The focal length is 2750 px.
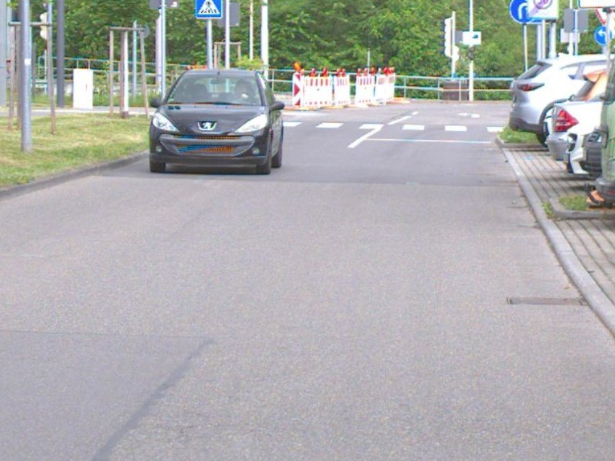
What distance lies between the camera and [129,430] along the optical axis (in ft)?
38.1

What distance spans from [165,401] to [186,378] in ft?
3.37

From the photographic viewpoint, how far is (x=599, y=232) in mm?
26087

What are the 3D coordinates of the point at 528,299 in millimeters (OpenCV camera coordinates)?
(1509, 473, 18850)

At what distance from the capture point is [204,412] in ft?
40.7

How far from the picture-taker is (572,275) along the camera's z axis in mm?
21164

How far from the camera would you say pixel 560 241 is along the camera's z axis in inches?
987

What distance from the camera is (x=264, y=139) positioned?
37329 mm

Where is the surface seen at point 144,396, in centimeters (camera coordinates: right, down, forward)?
(-75, 76, 1275)

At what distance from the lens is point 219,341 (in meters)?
15.4

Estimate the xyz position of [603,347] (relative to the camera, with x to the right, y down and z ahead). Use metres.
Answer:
(1.68, 0.66, 15.72)

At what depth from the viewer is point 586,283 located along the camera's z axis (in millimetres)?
20249

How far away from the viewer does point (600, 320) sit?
1755 centimetres
